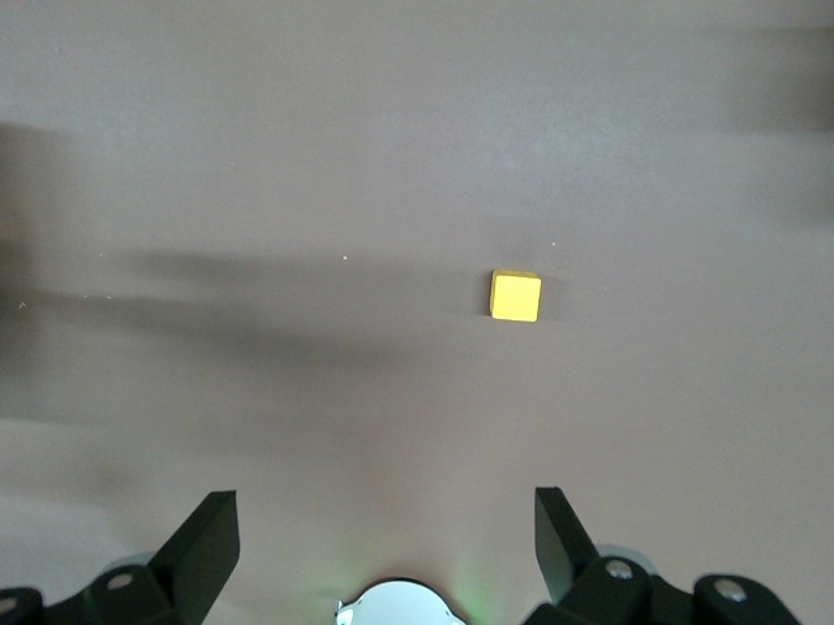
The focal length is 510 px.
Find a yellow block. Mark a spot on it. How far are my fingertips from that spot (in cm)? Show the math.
Where the fingertips would meet: at (387, 498), depth ~ 16.4 cm
Yellow block: at (516, 289), depth ~ 55.3 cm
Forward = object depth - fingertip depth = 55.3 - 16.4 = 38.9 cm
Right of the fingertips ~ 11.6 cm
Down from the fingertips ~ -8.7 cm
Straight-line distance = sqrt(forward**2 + right**2 + down**2) = sqrt(38.9**2 + 11.6**2 + (-8.7)**2) = 41.5 cm
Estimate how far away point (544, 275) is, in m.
0.597
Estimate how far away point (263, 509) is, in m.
0.703
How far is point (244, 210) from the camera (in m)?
0.606
